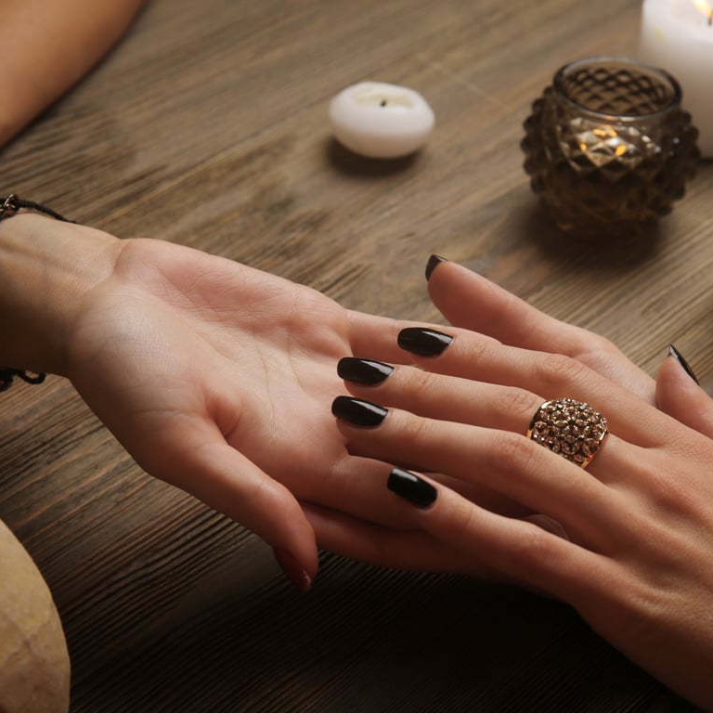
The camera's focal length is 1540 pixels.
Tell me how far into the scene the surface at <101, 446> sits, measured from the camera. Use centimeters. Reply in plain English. The depth of the surface at <101, 446> is 57.9 cm.
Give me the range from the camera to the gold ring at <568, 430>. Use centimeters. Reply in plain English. The depth of the gold ring at <568, 430> is 52.9 cm.
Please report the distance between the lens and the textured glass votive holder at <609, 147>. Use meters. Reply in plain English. The textured glass votive holder at <609, 147> sits 0.653 m from the camera.
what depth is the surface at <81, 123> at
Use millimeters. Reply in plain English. The depth of the surface at <81, 123> is 729 mm.
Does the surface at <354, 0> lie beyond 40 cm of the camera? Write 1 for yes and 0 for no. 1
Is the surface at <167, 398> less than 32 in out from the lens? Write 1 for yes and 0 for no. 1
